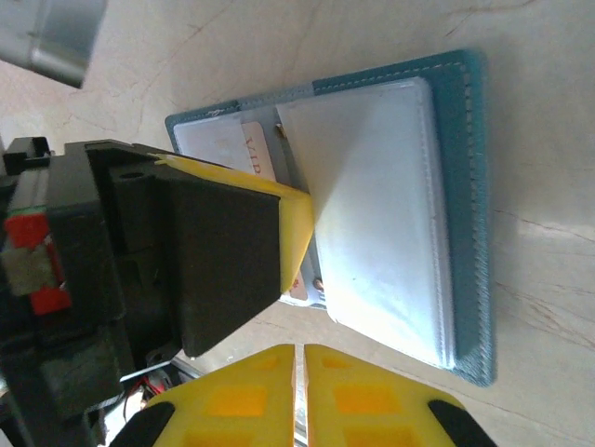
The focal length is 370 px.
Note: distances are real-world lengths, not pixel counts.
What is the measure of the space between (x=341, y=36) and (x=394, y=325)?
0.108 meters

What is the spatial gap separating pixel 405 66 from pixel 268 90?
0.194 ft

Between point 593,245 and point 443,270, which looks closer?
point 593,245

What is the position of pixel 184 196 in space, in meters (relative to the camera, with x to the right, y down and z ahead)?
(-0.028, -0.008, 0.095)

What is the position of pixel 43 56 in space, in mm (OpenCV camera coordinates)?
(-49, -33, 71)

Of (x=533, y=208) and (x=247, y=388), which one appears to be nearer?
(x=247, y=388)

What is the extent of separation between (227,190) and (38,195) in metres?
0.044

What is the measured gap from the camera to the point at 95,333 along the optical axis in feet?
0.237

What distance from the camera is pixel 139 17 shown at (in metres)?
0.175

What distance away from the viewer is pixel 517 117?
9.8 cm

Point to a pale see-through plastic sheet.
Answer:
[380, 206]

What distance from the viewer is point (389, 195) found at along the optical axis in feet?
0.400

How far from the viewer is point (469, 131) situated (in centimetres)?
10.2

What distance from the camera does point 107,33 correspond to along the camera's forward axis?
197 mm

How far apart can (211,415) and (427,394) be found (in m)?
0.038

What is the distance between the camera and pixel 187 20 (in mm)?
157

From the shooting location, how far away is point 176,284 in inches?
4.12

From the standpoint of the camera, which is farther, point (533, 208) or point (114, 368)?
point (533, 208)
